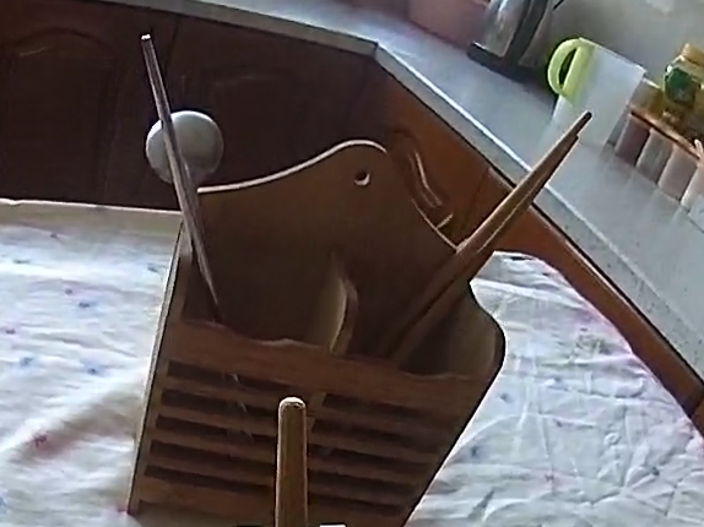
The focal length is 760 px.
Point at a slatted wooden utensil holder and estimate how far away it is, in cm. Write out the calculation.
Position in the image: (301, 228)
Opposite edges: (163, 313), (500, 368)
Size in the image = √((500 - 163)² + (368 - 313)²) = 341 px
Real size ≈ 14.9 cm
Depth = focal length × real size / size in the image = 760 × 14.9 / 341 = 33.2 cm
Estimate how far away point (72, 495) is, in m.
0.364
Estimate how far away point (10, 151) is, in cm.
126.7
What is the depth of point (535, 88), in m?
1.458
